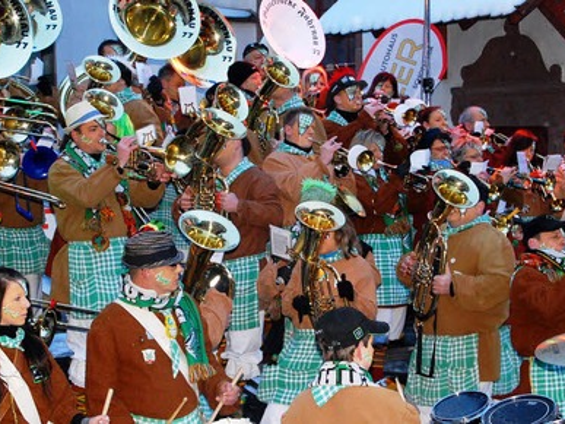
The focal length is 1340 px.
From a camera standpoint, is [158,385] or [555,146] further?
[555,146]

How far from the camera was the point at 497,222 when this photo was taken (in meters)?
9.46

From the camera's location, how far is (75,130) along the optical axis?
28.6 feet

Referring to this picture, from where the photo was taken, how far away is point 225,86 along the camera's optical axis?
410 inches

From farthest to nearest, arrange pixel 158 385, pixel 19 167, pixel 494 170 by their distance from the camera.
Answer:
1. pixel 494 170
2. pixel 19 167
3. pixel 158 385

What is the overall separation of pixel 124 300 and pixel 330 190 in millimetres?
2830

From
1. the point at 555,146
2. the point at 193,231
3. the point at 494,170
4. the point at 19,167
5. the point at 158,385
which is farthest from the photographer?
the point at 555,146

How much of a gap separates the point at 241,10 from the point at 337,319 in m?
15.0

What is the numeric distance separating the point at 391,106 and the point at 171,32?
7.61 ft

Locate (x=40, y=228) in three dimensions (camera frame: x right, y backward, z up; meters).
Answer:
(-1.88, -10.36, -0.13)

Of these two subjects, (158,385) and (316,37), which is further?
(316,37)

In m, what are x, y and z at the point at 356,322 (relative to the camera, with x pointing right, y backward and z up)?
(0.29, -5.25, -0.43)

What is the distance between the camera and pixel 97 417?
5604mm

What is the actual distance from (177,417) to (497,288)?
254 cm

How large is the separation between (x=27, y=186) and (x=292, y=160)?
6.62ft

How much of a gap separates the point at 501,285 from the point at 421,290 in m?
0.49

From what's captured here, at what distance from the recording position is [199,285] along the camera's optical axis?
770 centimetres

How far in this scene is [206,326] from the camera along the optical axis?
22.3 feet

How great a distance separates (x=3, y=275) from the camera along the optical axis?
231 inches

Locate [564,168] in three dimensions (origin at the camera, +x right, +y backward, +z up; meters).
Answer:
(2.47, -11.77, 0.38)

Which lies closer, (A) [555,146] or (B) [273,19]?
(B) [273,19]

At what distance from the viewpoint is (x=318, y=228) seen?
778cm

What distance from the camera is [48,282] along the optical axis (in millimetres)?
11439
